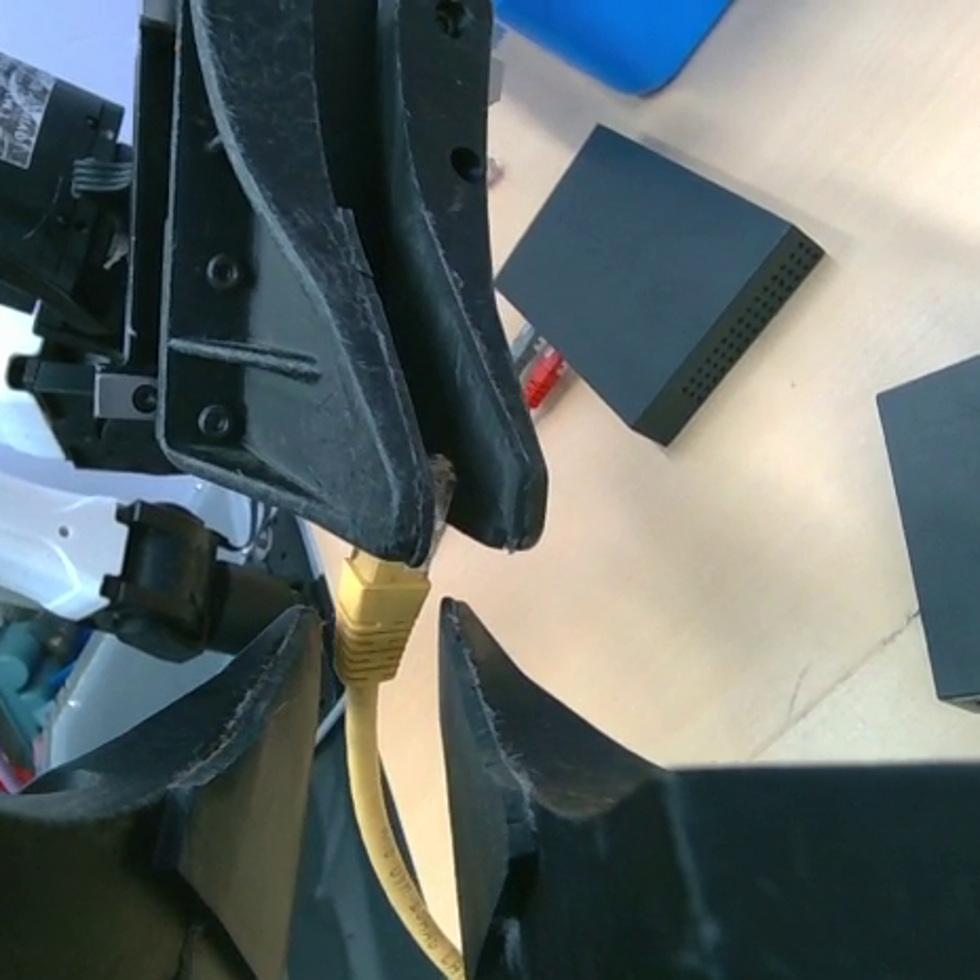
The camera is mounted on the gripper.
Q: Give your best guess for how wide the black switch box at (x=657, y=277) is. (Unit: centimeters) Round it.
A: 10
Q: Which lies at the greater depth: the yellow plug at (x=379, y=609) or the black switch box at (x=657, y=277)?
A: black switch box
